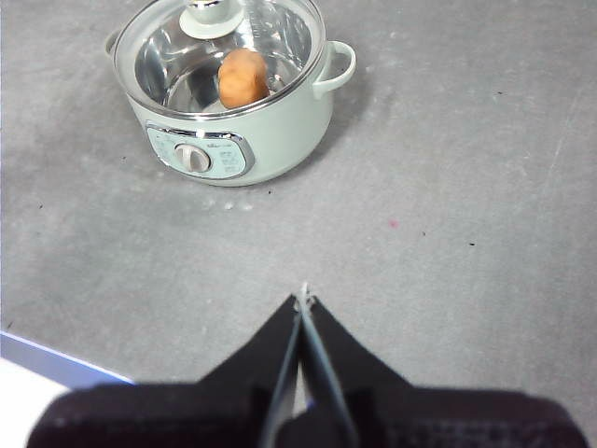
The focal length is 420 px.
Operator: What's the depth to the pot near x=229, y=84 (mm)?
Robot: Roughly 497 mm.
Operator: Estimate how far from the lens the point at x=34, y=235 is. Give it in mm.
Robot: Roughly 527 mm.
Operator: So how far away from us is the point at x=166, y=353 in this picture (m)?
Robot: Roughly 0.442 m.
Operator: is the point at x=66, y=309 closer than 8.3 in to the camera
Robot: Nope.
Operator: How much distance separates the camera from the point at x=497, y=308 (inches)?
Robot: Roughly 17.2 in.
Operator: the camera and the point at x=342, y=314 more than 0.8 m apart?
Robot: Nope.
